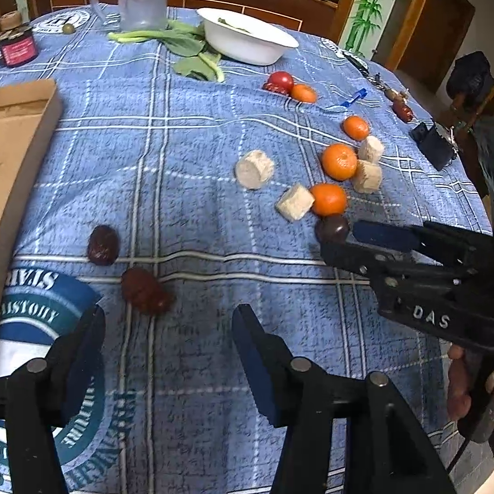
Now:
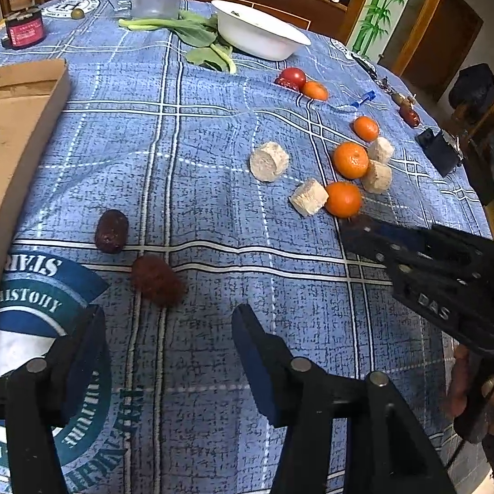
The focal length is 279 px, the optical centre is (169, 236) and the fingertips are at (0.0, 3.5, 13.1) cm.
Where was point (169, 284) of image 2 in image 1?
[157, 294]
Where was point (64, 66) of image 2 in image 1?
[54, 86]
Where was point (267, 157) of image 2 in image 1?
[251, 165]
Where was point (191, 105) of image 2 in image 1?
[179, 117]
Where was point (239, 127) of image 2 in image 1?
[224, 136]
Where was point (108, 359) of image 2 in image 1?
[102, 364]
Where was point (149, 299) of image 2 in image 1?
[139, 308]
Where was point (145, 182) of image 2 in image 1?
[133, 197]
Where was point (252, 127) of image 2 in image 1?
[238, 135]
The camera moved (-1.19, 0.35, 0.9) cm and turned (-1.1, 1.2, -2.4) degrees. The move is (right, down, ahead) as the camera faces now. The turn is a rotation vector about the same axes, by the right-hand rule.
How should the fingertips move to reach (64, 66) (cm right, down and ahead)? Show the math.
Same point in image 1: (54, 86)
Lens distortion: too large to triangulate
Estimated depth ≈ 20.8 cm
Right of the camera ≈ -9.7 cm
Down from the camera ≈ -15.7 cm
Offset = (right, down, depth) − fingertips = (-9.7, -15.7, 20.8) − (0.0, 3.5, 13.1) = (-9.7, -19.2, 7.7) cm
Between the fingers? no
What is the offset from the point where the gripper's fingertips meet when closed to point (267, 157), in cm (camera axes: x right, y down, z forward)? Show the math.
Same point in image 1: (251, 165)
Lens distortion: too large to triangulate
Estimated depth ≈ 18.7 cm
Right of the camera ≈ 7.1 cm
Down from the camera ≈ -5.8 cm
Offset = (right, down, depth) − fingertips = (7.1, -5.8, 18.7) − (0.0, 3.5, 13.1) = (7.1, -9.3, 5.6) cm
Between the fingers? no
